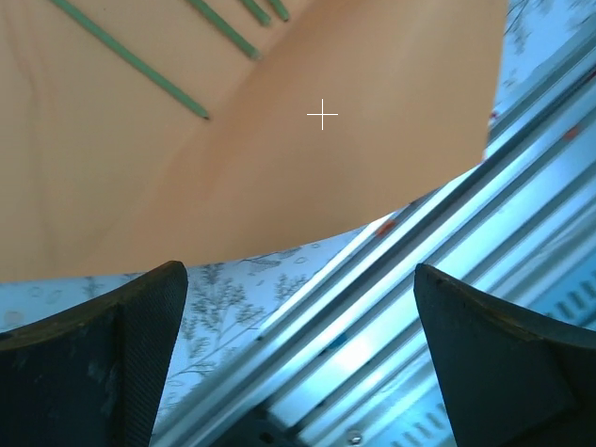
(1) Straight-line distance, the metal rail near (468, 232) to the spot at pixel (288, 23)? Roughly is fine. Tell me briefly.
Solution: I get 17 centimeters.
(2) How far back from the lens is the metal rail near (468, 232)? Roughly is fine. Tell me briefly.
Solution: It's about 24 centimeters away.
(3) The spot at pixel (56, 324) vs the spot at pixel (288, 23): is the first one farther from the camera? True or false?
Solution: false
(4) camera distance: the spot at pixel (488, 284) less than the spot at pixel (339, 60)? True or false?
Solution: false
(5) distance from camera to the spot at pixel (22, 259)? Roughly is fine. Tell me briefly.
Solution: Maybe 22 centimeters.
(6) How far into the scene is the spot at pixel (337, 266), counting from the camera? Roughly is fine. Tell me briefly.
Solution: Approximately 24 centimeters.
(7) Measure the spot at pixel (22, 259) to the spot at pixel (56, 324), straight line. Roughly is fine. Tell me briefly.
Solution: About 18 centimeters apart.
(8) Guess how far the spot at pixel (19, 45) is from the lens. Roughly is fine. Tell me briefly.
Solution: About 20 centimeters.
